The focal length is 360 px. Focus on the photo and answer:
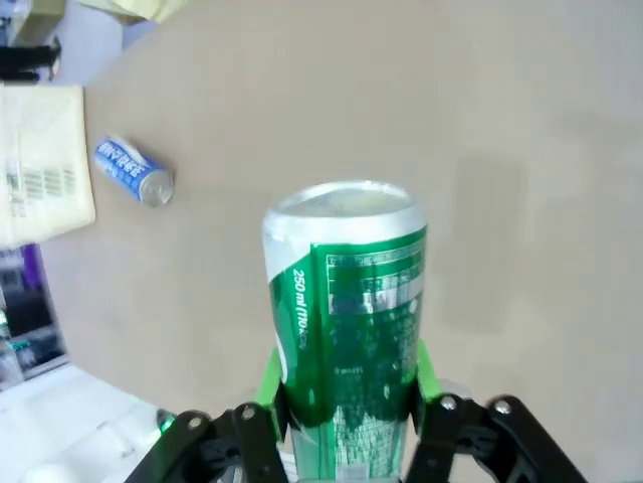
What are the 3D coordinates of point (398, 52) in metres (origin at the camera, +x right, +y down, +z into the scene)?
(0.066, -0.168, 0.274)

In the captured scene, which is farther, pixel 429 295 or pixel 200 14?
pixel 200 14

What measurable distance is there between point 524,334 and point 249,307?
28.9 cm

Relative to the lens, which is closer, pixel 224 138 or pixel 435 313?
pixel 435 313

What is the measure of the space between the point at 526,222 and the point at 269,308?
0.271 m

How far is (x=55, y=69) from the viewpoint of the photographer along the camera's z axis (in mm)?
2137

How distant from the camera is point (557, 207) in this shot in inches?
9.56

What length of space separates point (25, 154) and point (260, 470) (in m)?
0.587

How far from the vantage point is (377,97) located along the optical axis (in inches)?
11.46

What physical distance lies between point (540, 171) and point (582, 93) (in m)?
0.077

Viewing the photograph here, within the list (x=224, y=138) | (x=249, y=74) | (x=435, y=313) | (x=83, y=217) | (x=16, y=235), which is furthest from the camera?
(x=83, y=217)

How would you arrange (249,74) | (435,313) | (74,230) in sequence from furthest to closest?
1. (74,230)
2. (249,74)
3. (435,313)

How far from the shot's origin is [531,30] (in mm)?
219

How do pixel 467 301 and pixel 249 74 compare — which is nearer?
pixel 467 301

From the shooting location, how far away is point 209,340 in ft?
1.485

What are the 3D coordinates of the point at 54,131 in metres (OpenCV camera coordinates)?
(-0.438, -0.195, 0.459)

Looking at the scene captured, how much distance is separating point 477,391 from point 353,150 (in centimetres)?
25.1

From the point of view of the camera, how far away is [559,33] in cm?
20.9

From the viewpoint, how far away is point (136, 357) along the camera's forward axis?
1.855 ft

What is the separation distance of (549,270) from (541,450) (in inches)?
8.28

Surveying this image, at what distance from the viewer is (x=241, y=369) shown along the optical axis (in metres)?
0.436

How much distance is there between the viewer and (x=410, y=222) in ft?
0.372

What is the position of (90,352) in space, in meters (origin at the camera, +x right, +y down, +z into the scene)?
(-0.510, 0.227, 0.669)
